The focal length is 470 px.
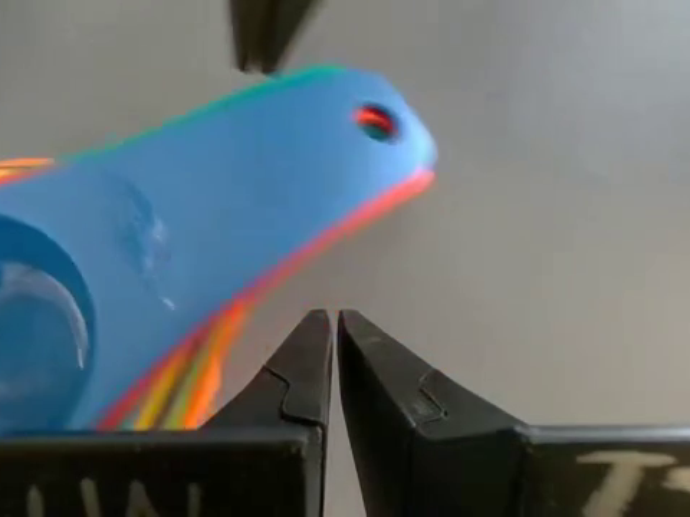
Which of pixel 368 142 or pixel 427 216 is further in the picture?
pixel 427 216

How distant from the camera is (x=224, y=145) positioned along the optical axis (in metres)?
0.088

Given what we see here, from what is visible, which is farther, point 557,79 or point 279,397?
point 557,79

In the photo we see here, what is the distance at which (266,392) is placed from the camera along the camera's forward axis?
67mm

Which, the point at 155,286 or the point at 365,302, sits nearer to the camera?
the point at 155,286

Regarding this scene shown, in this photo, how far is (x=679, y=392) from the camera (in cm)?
15.7

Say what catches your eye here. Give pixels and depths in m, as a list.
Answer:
- blue handle (273, 160): 0.090 m

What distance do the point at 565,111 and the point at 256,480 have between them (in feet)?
0.587

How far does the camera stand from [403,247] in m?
0.158

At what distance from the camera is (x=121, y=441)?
34 millimetres

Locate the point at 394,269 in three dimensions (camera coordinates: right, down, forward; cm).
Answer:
(1.6, 0.4, 15.6)

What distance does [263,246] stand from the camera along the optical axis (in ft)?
0.276

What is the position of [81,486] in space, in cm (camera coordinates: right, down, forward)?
(-2.0, 1.7, 3.4)

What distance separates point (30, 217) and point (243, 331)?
7.9 centimetres

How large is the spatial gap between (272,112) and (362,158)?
0.80 inches

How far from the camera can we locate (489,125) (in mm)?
172

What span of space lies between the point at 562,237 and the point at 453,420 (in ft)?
0.396

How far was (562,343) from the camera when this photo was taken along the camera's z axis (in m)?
0.156
